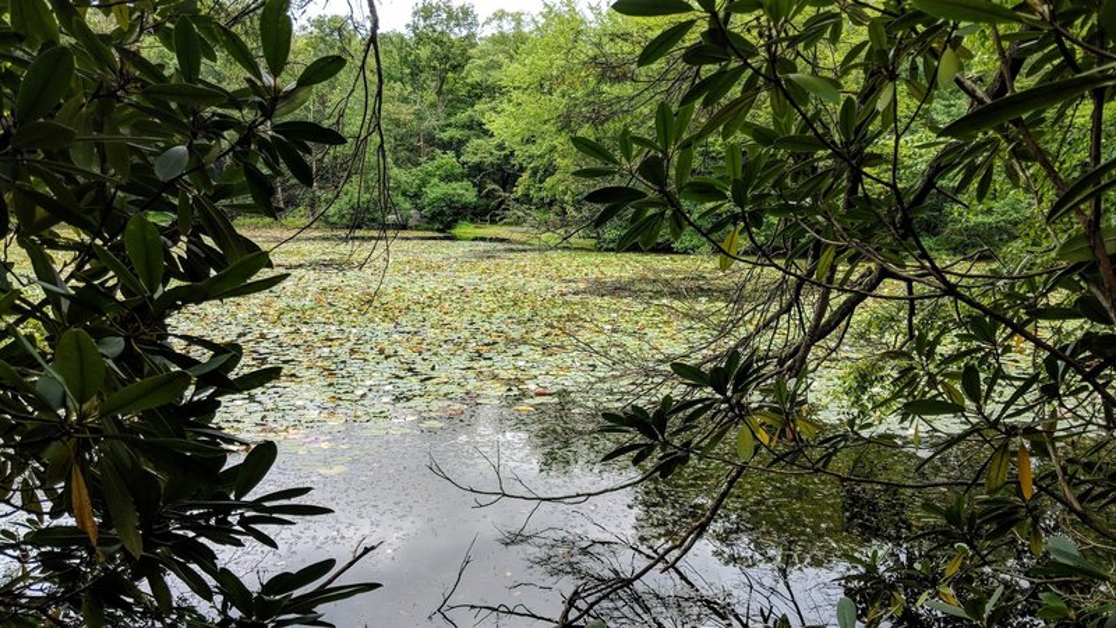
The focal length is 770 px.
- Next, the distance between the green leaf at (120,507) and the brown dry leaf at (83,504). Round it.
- 4 centimeters.
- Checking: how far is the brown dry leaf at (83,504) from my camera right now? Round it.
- 99 centimeters.
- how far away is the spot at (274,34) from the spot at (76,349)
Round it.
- 54 centimeters.
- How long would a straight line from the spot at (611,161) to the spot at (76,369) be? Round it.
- 88 centimeters.
